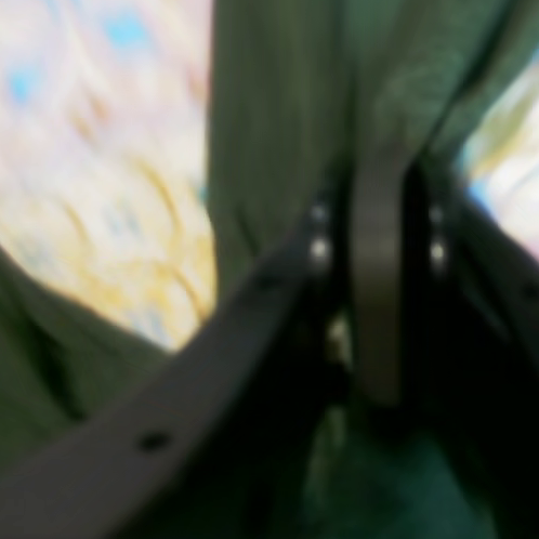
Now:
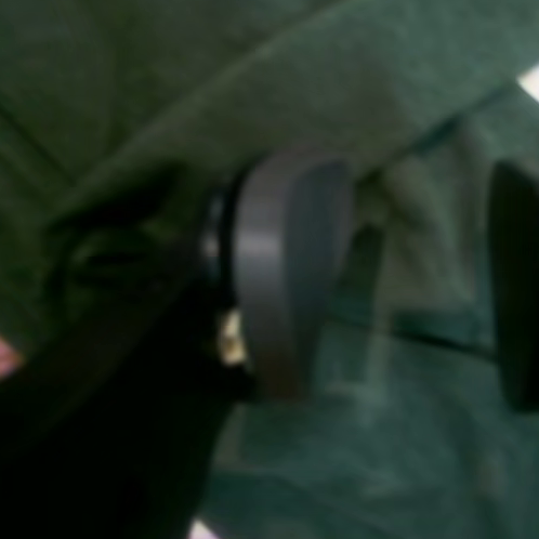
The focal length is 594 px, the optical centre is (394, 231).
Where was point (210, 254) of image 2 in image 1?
on the gripper
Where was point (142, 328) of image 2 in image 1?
on the gripper
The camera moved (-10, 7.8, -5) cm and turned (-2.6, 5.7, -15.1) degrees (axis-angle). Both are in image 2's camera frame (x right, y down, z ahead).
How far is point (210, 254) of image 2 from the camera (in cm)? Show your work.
Same point in image 1: it moves with the camera, so can't triangulate
Estimated depth ≈ 8.8 cm
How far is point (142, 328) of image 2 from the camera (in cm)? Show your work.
Same point in image 1: it moves with the camera, so can't triangulate
Estimated depth ≈ 7.3 cm
